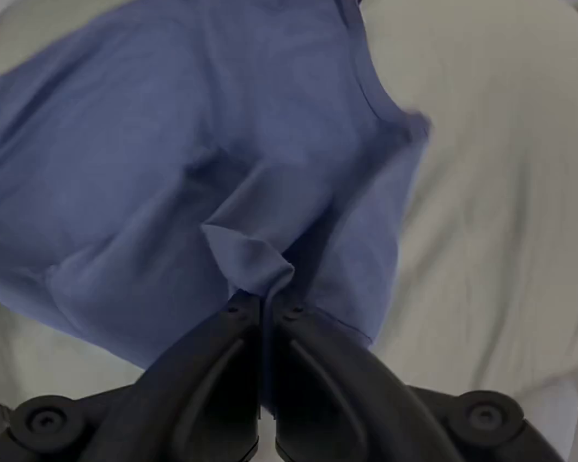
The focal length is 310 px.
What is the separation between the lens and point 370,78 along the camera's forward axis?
0.205 meters

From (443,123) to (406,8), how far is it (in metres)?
0.136

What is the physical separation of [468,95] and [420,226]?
0.113 m

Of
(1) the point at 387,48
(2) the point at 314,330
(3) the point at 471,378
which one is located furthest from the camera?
(1) the point at 387,48

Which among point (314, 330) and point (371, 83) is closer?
point (314, 330)

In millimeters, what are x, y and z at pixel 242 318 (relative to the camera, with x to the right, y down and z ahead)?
(-13, 26, 91)

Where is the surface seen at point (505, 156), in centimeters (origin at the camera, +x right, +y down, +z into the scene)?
(15.1, -4.3, 17.7)

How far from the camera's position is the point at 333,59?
214 millimetres

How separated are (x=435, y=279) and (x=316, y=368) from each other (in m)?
0.118

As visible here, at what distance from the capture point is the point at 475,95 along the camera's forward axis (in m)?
0.193

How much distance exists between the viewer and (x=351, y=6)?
0.225 meters

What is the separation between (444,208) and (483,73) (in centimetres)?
12.6

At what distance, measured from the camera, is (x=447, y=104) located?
194mm

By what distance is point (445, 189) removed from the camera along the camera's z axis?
17.8cm

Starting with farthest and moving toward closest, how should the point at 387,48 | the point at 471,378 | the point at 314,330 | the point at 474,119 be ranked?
the point at 387,48, the point at 474,119, the point at 471,378, the point at 314,330

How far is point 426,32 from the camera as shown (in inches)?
8.44

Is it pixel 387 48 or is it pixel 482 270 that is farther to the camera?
pixel 387 48

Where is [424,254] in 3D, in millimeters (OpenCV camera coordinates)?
(77, 16, 170)

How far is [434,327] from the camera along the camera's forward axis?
0.158m

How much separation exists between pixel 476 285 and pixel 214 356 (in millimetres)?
152

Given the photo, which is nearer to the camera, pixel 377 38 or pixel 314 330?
pixel 314 330

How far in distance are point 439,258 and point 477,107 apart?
11.8 centimetres

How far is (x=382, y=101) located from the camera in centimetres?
20.0
